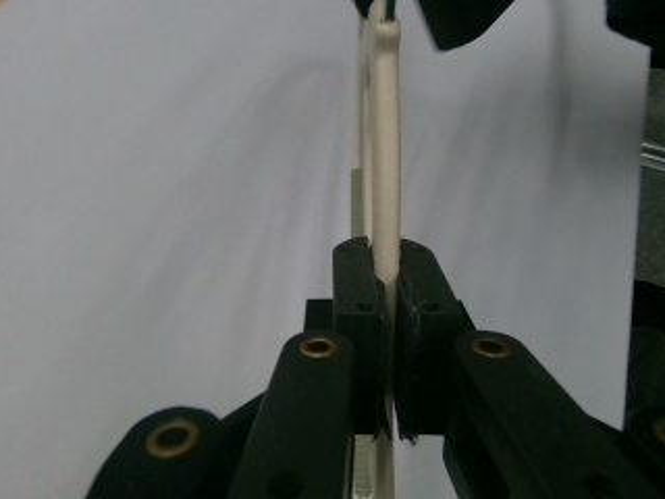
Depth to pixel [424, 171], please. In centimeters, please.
roughly 26.9cm
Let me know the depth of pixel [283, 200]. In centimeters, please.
roughly 25.8cm
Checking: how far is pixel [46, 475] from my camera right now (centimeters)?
roughly 18.2cm
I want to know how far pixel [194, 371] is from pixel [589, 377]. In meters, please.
roughly 0.178m
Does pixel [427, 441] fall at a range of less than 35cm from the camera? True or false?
true
